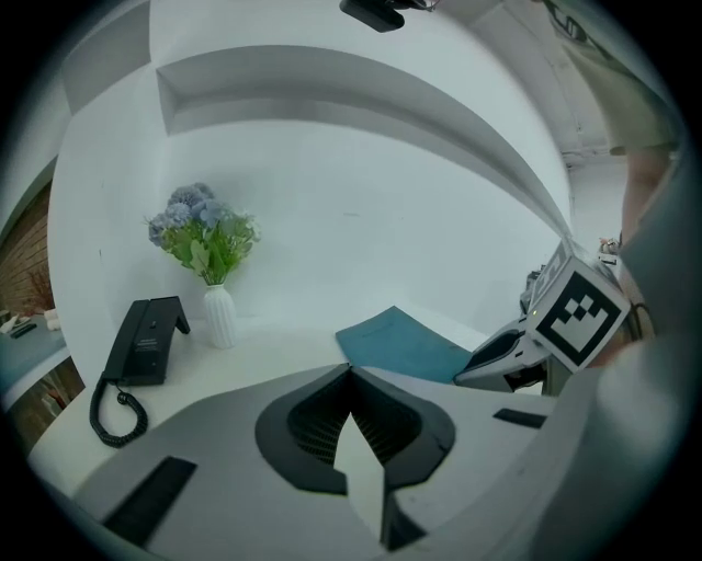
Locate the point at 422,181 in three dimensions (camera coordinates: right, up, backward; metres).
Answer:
(0.256, 0.357, -0.516)

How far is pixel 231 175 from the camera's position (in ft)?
1.10

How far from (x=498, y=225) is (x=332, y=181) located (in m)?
0.93

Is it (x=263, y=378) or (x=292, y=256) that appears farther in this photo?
(x=292, y=256)

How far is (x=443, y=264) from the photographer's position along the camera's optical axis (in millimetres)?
614

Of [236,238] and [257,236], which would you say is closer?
[236,238]

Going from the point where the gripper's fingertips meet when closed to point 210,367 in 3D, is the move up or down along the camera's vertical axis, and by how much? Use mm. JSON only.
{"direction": "down", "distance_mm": 93}

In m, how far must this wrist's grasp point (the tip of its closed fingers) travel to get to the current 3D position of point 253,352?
0.26

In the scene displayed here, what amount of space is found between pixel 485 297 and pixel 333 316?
2.853ft

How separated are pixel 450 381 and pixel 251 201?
1.793 feet

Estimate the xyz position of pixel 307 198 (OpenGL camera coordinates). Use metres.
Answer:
(-0.118, 0.220, -0.412)

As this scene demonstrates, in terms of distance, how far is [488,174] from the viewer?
0.64m

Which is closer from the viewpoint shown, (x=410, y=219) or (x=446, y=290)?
(x=410, y=219)

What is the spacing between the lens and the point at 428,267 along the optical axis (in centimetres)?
59.0

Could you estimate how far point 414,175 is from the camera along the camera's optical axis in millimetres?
502

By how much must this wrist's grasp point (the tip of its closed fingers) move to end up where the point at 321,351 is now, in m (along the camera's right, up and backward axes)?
(-0.063, -0.080, -0.183)

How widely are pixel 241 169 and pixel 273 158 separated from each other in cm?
8.9

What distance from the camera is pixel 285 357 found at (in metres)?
0.27

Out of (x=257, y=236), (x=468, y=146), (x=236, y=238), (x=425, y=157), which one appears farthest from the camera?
(x=468, y=146)

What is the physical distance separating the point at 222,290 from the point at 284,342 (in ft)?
0.52

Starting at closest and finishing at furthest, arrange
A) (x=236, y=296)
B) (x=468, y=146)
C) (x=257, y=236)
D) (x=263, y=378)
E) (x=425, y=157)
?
(x=263, y=378)
(x=257, y=236)
(x=236, y=296)
(x=425, y=157)
(x=468, y=146)

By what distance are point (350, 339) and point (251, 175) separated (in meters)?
0.47

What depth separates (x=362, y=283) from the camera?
51.0 cm

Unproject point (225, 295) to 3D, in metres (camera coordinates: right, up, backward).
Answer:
(-0.237, -0.028, -0.267)

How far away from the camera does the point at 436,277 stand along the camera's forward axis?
0.61 meters

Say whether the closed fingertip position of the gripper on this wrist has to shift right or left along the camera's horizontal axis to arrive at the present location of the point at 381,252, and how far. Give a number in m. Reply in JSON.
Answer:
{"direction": "right", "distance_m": 0.086}

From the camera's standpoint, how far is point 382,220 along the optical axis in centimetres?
49.4
